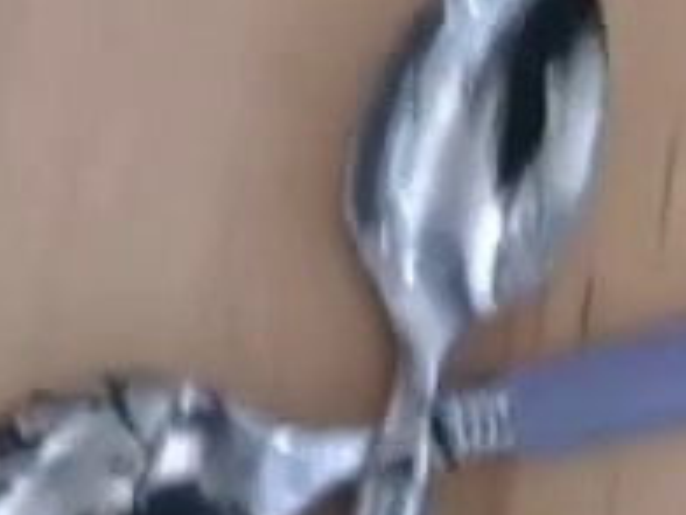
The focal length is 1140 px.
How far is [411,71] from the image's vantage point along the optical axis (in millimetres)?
155

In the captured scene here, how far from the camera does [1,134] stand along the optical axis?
15.7cm

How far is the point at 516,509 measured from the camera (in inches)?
6.27

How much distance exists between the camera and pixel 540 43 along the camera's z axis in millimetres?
156

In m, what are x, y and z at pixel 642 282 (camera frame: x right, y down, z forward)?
(0.044, 0.004, 0.168)

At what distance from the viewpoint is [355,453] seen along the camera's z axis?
0.15 m

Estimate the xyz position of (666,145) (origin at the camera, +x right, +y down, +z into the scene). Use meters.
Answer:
(0.048, -0.016, 0.171)

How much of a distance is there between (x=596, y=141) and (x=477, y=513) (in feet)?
0.18

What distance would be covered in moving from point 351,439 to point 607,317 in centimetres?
4.3

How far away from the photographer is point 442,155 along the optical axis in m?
0.15

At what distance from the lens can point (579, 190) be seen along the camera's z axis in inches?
6.27

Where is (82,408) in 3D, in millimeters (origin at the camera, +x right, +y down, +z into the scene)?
(-34, 20, 149)

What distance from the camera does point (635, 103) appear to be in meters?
0.17

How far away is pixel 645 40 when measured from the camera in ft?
0.57
